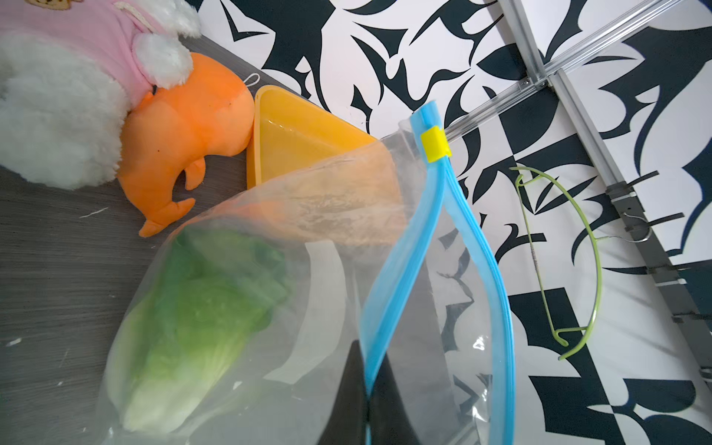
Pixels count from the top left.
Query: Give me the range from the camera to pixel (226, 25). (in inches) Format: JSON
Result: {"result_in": 17.1}
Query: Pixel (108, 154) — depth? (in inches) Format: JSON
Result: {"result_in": 8.0}
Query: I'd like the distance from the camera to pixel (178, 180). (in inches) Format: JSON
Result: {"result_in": 12.8}
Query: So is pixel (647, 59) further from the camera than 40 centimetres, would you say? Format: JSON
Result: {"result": true}
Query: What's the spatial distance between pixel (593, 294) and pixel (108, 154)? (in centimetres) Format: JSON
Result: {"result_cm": 78.0}
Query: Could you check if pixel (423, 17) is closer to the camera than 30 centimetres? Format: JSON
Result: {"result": false}
